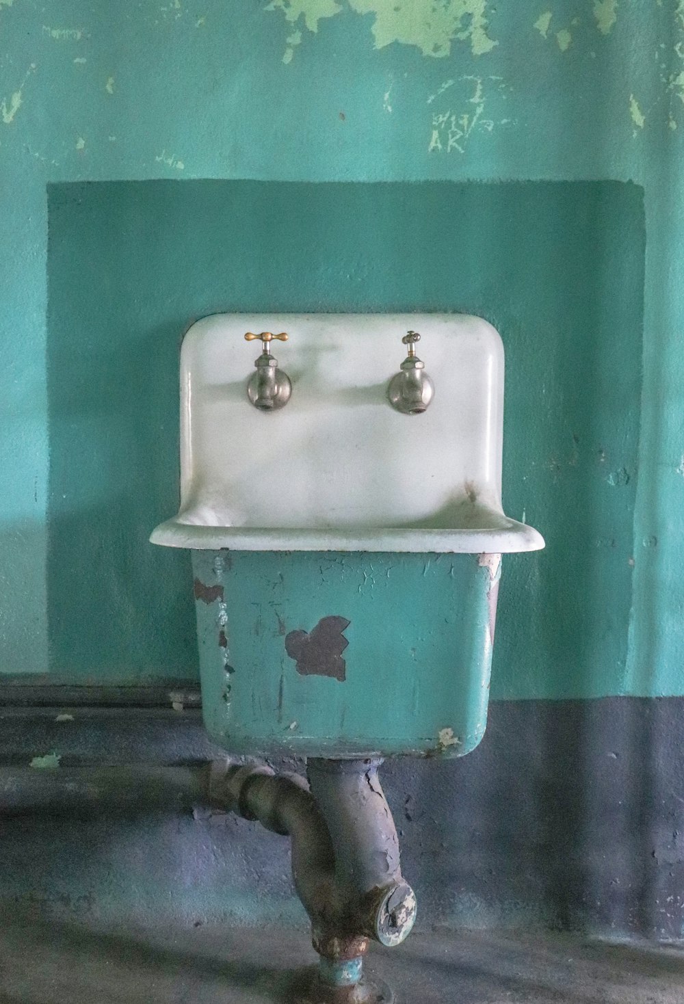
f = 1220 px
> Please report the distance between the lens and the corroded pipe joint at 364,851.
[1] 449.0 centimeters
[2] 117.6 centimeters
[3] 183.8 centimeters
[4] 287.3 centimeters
[3] 183.8 centimeters
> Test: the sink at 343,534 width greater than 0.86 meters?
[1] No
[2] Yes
[1] No
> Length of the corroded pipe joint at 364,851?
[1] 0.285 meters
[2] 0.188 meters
[1] 0.285 meters
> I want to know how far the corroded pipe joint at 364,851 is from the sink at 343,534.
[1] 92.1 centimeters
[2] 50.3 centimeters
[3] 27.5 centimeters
[2] 50.3 centimeters
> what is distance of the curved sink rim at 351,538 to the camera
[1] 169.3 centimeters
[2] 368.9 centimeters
[1] 169.3 centimeters
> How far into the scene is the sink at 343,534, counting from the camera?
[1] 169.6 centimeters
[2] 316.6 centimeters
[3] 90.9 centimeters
[1] 169.6 centimeters
